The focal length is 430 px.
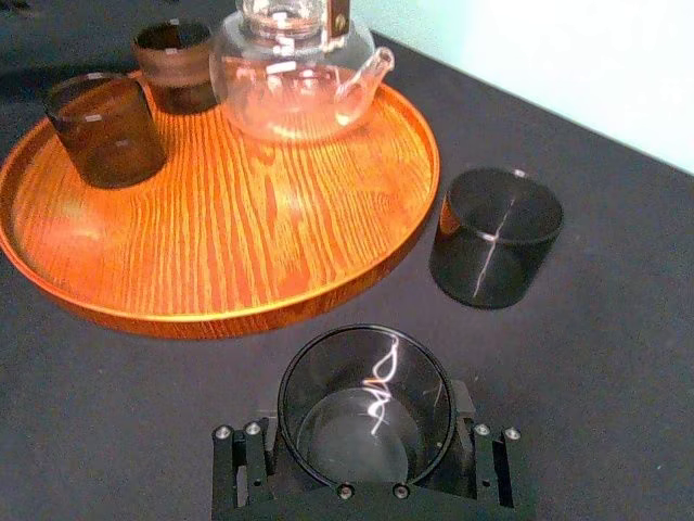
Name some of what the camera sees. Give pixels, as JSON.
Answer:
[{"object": "glass", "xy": [368, 406]}]

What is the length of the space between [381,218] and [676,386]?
19.8 centimetres

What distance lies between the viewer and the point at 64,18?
0.558 m

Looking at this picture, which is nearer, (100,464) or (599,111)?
(100,464)

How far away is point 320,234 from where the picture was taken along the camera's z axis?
0.294m

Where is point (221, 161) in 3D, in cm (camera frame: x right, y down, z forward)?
(-10.5, -8.7, 35.0)

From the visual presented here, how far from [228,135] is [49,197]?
14.6cm

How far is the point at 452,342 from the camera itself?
0.796 feet

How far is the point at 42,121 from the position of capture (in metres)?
0.361

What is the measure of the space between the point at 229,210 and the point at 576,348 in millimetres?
243

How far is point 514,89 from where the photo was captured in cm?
44.6

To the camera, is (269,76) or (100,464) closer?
(100,464)

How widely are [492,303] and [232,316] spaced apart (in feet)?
0.490

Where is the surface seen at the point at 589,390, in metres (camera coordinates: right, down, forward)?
(0.127, 0.065, 0.224)

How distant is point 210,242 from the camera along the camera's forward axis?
288 mm

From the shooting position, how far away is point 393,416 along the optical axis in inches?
7.49

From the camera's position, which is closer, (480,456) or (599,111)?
(480,456)

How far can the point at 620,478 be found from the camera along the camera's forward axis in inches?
7.71
